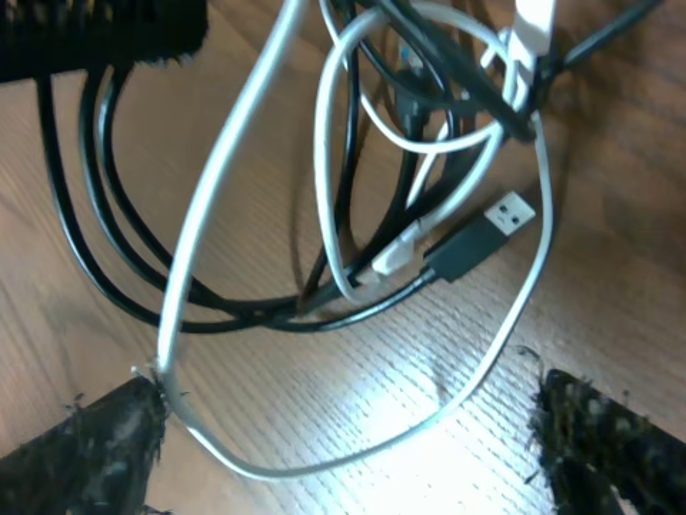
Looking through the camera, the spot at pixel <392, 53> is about 0.191 m away.
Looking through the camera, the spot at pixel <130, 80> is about 0.291 m away.
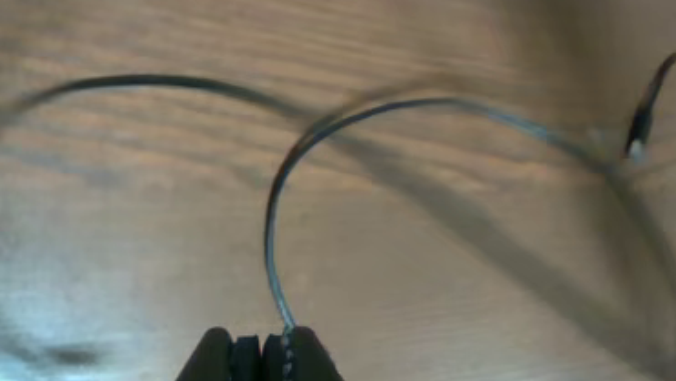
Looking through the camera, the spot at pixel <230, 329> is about 0.337 m away.
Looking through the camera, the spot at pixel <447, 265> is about 0.428 m away.
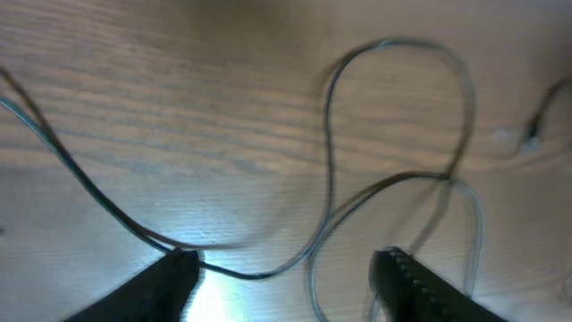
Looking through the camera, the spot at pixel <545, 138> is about 0.379 m away.
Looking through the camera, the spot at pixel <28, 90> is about 0.200 m away.
